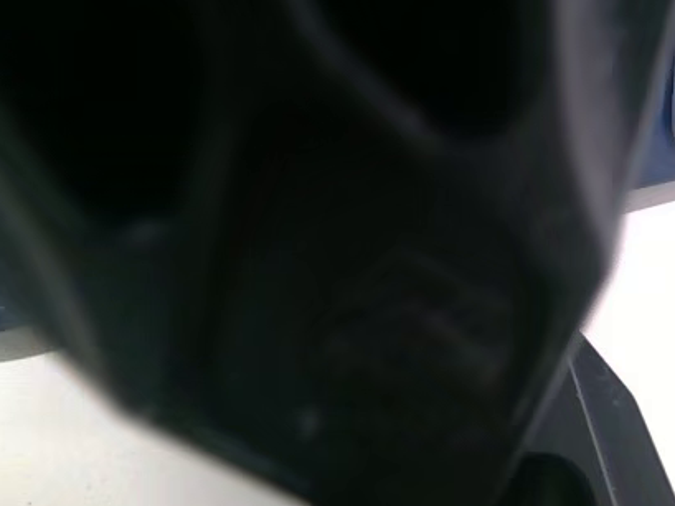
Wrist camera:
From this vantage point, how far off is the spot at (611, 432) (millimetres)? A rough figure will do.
About 64 millimetres.
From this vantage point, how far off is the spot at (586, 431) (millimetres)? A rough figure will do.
About 64 millimetres.
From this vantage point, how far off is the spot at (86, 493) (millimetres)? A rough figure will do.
About 112 millimetres.
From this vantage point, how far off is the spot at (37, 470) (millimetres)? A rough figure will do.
About 111 millimetres.
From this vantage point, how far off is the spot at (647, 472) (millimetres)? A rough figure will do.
About 61 millimetres.
